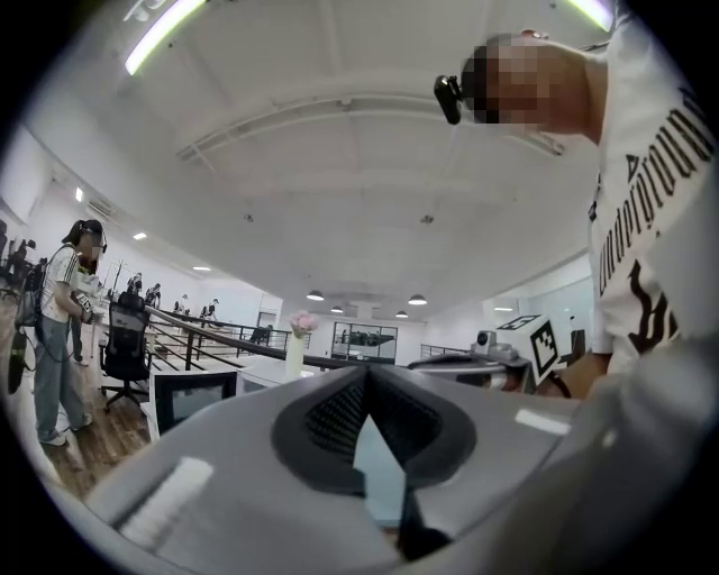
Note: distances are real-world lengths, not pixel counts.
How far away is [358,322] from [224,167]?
7076 mm

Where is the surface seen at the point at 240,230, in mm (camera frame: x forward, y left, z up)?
(3316, 2775, 1255)

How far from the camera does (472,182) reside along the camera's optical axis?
7.244 feet

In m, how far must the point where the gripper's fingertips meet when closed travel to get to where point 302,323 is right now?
0.602

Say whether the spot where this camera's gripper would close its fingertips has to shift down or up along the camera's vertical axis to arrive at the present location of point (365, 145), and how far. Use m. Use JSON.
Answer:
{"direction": "up", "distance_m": 1.982}

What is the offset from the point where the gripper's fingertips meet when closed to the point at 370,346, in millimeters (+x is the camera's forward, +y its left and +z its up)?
(7266, -366, -2713)

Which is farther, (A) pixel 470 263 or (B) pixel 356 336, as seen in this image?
(B) pixel 356 336

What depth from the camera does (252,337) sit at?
4.406 metres

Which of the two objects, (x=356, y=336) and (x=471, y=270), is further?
(x=356, y=336)

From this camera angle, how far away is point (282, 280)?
5270mm

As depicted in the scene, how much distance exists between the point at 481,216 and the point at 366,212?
2.310 meters

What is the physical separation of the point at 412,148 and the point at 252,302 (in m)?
6.155

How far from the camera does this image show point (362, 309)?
7184 millimetres

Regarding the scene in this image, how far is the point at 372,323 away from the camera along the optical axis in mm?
7466

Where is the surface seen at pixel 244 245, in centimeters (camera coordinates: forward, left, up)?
(352.2, 280.4, 95.5)

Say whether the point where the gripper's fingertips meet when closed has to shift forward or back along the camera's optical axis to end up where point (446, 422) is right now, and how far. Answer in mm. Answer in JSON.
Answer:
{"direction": "back", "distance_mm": 65}

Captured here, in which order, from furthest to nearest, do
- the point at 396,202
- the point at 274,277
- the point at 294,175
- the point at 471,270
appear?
1. the point at 274,277
2. the point at 471,270
3. the point at 396,202
4. the point at 294,175

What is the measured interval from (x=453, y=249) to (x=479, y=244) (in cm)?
77.0

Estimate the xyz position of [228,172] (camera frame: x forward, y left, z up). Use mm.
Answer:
(2206, 2359, 2005)

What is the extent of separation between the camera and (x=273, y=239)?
4.180 meters

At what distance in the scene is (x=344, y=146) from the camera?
1.974 meters

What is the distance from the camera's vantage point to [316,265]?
5.438 meters

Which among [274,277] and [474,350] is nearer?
[474,350]

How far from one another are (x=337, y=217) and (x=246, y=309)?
14.701ft

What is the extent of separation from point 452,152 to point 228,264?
15.435 feet

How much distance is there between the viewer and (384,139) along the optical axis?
183.8cm

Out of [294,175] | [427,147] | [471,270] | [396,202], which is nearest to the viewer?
[427,147]
